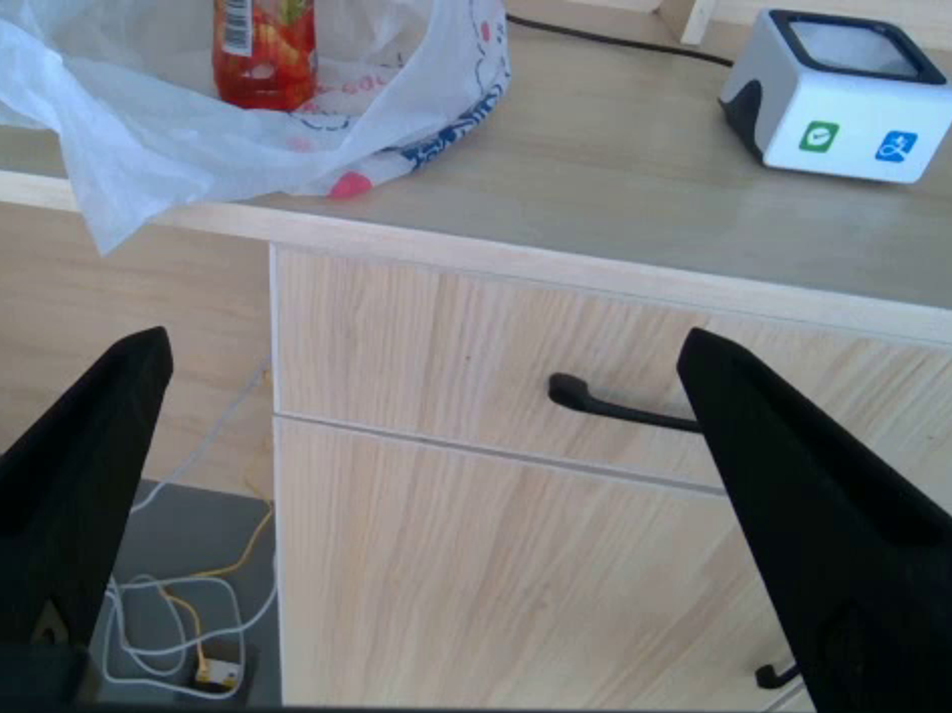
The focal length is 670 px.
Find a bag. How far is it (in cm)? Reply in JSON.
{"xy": [89, 69], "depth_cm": 25.9}
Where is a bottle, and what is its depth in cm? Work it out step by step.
Location: (264, 29)
Endpoints: (214, 55), (314, 55)
Size in pixels = 314 - 214 = 100 px
Actual size ~ 5.8 cm
Depth = focal length * actual size / size in pixels = 670 * 5.8 / 100 = 38.9 cm
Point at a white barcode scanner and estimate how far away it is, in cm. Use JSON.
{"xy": [840, 101], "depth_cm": 37.9}
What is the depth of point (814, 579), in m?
0.092
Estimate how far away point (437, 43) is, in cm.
33.9
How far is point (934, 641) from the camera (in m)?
0.072
